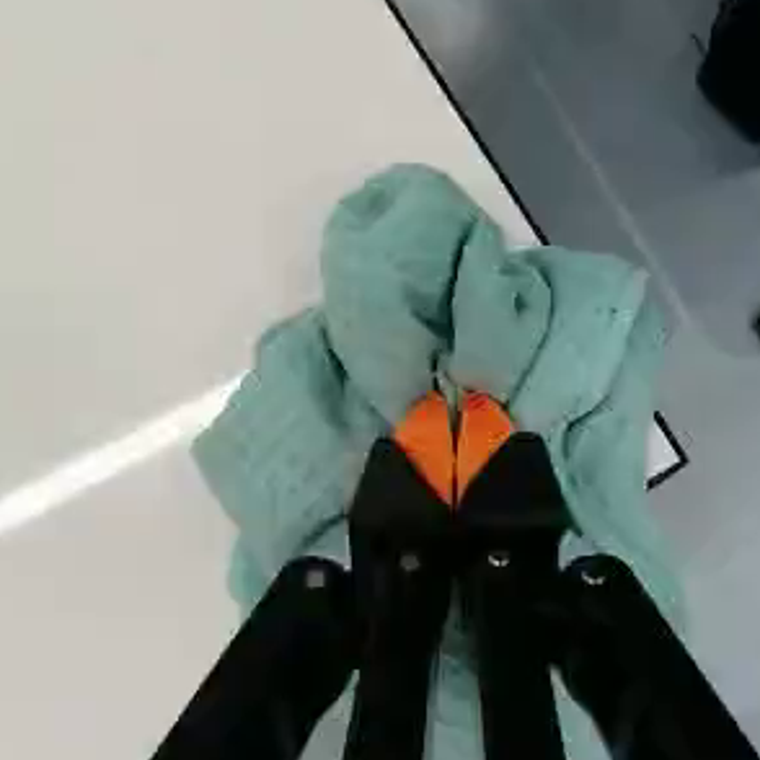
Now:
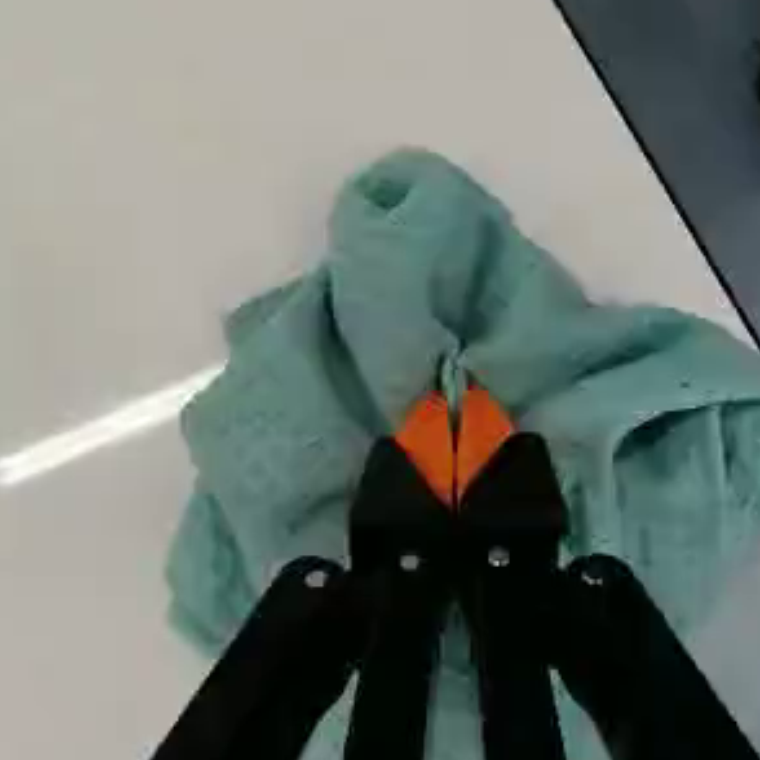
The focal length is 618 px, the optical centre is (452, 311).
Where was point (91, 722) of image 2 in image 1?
out of view
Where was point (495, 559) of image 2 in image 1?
moved
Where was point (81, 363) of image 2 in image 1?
out of view
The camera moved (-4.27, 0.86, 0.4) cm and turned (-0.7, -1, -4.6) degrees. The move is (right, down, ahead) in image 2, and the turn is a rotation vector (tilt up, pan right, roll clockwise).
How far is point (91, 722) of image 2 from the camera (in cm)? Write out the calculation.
Same point in image 1: out of view, so can't triangulate
Estimated depth: about 19.9 cm
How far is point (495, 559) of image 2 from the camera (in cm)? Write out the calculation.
Same point in image 1: it moved, so can't triangulate
Estimated depth: about 12.9 cm
